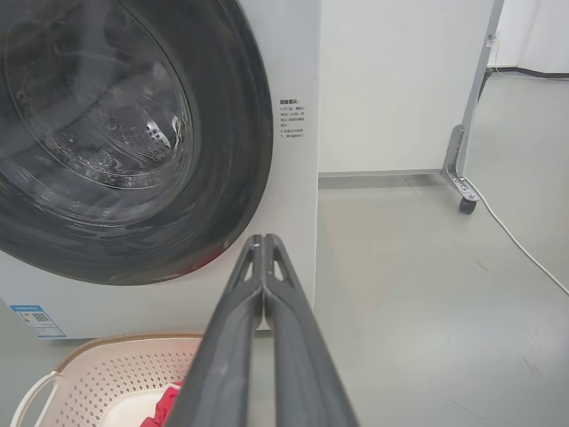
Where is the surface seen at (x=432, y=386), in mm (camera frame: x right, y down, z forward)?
(277, 324, 523)

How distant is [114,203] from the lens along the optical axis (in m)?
0.442

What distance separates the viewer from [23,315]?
552 millimetres

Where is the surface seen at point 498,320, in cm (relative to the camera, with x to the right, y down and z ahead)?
(48.3, 24.1, 64.4)

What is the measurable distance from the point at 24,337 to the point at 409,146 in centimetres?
127.8

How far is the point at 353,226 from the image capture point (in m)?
0.995

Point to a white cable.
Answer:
[547, 273]

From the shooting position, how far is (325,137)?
1039 mm

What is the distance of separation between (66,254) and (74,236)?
1.36 inches

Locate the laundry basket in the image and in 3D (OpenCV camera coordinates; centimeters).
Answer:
[103, 373], at (-31.0, 27.4, 46.3)

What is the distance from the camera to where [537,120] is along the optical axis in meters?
1.723

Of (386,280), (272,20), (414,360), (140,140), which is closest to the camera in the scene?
(272,20)

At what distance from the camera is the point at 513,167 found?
1268 millimetres

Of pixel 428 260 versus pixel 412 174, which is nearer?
pixel 428 260

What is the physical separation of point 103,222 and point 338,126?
80.2 centimetres

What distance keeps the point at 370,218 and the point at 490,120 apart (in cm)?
128.1

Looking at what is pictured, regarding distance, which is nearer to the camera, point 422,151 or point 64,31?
point 64,31

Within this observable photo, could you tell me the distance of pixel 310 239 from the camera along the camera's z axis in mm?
486

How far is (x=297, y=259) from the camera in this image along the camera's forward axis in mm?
501
